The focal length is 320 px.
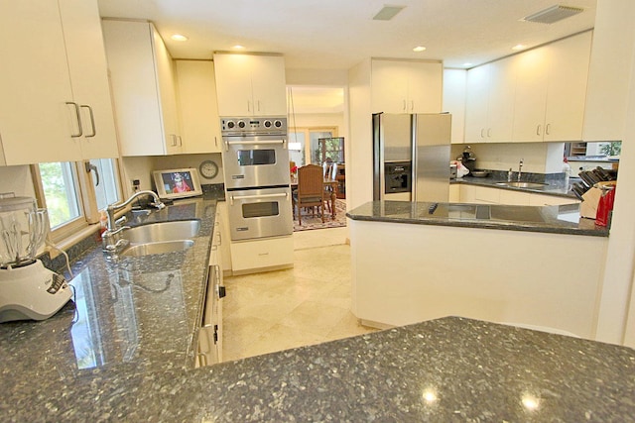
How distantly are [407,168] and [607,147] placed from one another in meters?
5.56

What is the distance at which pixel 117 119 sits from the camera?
7.95 ft

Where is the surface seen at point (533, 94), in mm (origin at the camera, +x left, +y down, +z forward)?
(-2327, -1263, 3402)

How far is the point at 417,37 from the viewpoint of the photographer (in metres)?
2.92

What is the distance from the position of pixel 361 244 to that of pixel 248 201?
1.57 metres

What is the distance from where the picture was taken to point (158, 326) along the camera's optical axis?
0.90 meters

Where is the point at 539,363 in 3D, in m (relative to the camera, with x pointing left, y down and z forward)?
(-0.44, 0.30, 0.62)

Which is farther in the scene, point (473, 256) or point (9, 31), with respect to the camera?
point (473, 256)

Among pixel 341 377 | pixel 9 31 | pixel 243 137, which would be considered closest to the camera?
pixel 341 377

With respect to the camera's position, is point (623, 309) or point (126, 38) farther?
point (126, 38)

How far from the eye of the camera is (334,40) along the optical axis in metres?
2.91

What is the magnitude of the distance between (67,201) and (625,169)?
9.53 ft

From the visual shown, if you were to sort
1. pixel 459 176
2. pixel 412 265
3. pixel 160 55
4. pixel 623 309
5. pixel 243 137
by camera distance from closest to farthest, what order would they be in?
pixel 623 309
pixel 412 265
pixel 160 55
pixel 243 137
pixel 459 176

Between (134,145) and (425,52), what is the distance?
303 centimetres

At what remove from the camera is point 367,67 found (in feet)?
11.8

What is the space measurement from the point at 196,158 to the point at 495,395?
145 inches

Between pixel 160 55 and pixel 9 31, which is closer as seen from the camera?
pixel 9 31

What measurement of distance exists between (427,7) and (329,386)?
2617 mm

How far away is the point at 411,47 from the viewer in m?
3.22

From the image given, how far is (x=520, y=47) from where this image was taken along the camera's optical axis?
3330 mm

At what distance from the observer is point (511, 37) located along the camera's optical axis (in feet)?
9.88

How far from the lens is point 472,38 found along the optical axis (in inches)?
118

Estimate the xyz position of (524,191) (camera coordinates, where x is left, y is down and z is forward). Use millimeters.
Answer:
(-2190, -210, 3340)
